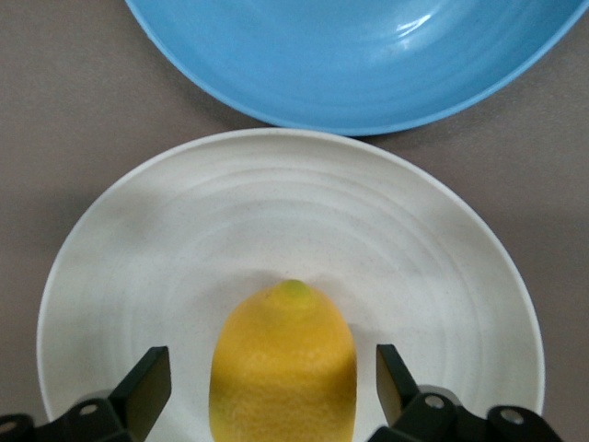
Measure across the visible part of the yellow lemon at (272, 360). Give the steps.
Physical span ~ 5.9 cm
Endpoints: (213, 360), (356, 360)
Span in the image = 356 - 213 = 143 px
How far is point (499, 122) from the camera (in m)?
0.16
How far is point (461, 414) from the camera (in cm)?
10.2
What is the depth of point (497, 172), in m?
0.16
